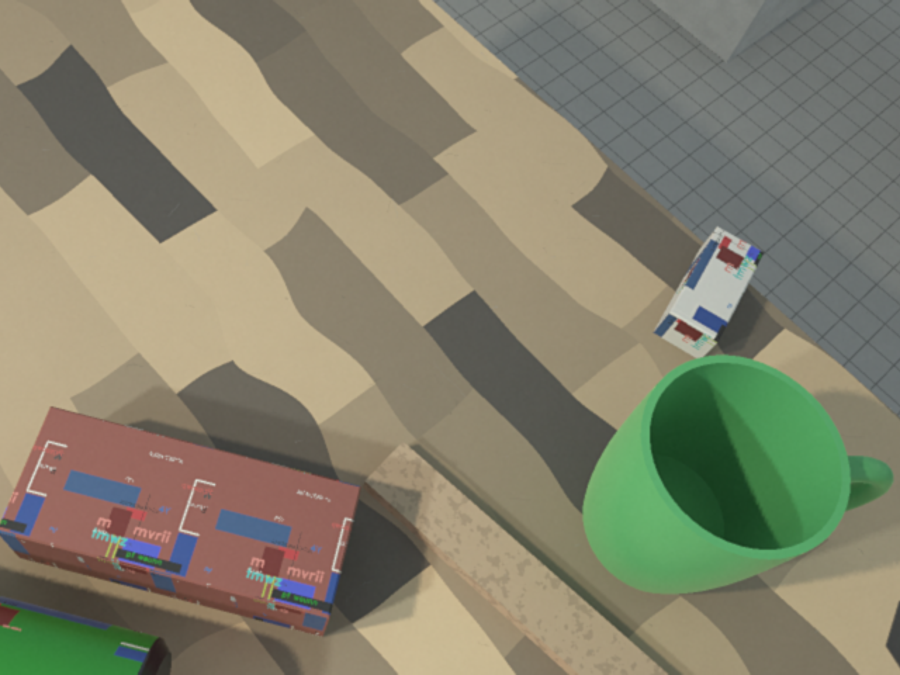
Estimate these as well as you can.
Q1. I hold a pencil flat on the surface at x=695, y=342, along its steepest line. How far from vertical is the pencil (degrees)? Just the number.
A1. 0

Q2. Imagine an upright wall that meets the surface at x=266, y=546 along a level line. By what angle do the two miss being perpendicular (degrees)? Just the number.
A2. 0

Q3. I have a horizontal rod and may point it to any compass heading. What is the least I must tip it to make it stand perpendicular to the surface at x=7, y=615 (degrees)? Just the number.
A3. 40

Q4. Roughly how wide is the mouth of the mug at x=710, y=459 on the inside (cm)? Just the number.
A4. 7.1

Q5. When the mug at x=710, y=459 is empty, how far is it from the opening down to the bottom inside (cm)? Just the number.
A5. 8.2

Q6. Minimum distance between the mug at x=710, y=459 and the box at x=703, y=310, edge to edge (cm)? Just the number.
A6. 5.4

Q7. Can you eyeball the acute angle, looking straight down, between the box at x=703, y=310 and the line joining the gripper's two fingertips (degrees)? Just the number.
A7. 56

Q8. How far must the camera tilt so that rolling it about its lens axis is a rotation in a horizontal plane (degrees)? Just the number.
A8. 29

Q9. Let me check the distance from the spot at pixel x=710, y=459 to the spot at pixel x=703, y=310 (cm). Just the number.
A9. 7.5

